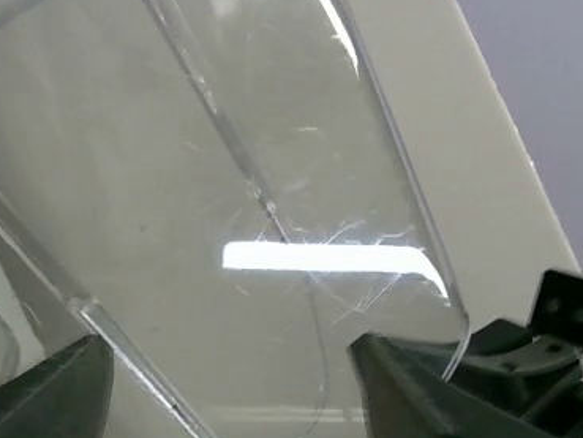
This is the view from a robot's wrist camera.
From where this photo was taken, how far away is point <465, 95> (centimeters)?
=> 66.7cm
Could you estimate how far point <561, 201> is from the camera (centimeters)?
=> 70.2cm
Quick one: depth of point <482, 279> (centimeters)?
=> 66.2cm
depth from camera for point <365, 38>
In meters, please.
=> 0.676m
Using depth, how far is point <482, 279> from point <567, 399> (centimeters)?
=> 37.5cm
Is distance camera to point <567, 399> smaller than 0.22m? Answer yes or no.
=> No
